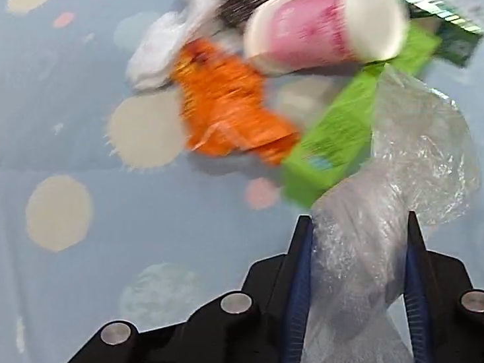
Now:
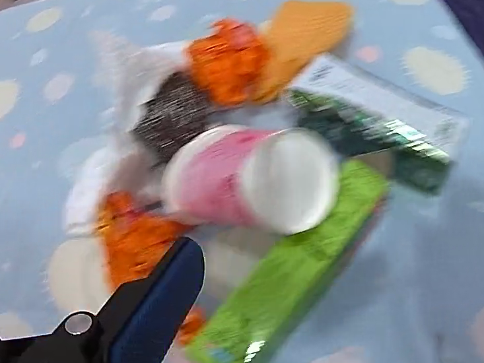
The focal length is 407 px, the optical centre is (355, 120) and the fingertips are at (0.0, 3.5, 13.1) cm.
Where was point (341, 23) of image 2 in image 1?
out of view
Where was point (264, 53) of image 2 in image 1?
out of view
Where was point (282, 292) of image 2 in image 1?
[369, 110]
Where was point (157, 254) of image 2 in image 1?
[250, 81]
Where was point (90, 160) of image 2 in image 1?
[156, 24]
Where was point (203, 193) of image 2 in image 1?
[295, 28]
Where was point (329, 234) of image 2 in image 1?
[401, 69]
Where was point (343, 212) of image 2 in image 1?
[408, 56]
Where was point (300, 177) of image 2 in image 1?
[385, 15]
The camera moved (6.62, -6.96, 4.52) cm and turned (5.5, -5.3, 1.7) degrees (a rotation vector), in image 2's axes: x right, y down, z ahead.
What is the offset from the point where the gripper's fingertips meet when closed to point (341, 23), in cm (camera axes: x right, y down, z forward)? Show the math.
Same point in image 1: out of view, so can't triangulate
Estimated depth ≈ 36.4 cm
Right of the camera = (x - centre x) · depth / focal length = (341 - 355) · 36.4 / 407 = -1.3 cm
Down from the camera = (y - centre y) · depth / focal length = (23 - 120) · 36.4 / 407 = -8.7 cm
Offset = (right, down, depth) - fingertips = (-1.3, -8.7, 36.4) - (0.0, 3.5, 13.1) = (-1.3, -12.2, 23.3) cm
If I closed now, would that point be between the fingertips? no
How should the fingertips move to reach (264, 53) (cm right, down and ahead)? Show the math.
Same point in image 1: out of view, so can't triangulate
Estimated depth ≈ 29.3 cm
Right of the camera ≈ -6.7 cm
Down from the camera ≈ -5.0 cm
Offset = (right, down, depth) - fingertips = (-6.7, -5.0, 29.3) - (0.0, 3.5, 13.1) = (-6.7, -8.5, 16.2) cm
If I closed now, would that point be between the fingertips? no
